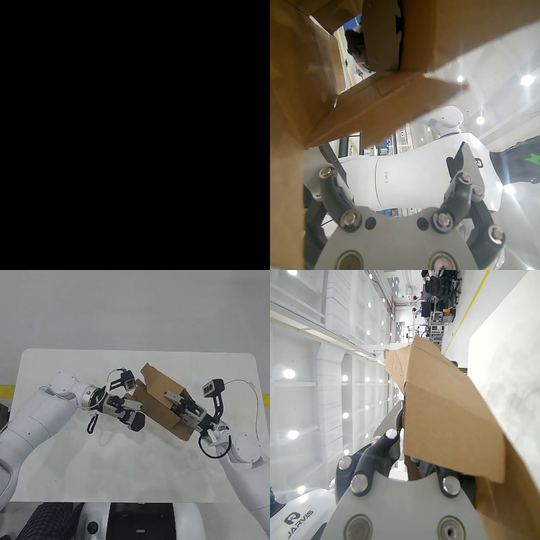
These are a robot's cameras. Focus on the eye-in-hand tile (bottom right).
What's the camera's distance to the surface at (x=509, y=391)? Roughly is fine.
Maybe 29 cm.
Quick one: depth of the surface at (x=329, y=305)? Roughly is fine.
Roughly 375 cm from the viewpoint.
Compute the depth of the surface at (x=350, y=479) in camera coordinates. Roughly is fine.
Roughly 6 cm from the viewpoint.
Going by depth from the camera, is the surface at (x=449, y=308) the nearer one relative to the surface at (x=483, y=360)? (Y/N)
N
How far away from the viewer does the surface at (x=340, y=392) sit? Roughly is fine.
492 cm from the camera.
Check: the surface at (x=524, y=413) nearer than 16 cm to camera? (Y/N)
N
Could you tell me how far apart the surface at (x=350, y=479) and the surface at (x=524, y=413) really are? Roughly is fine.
The distance is about 34 cm.
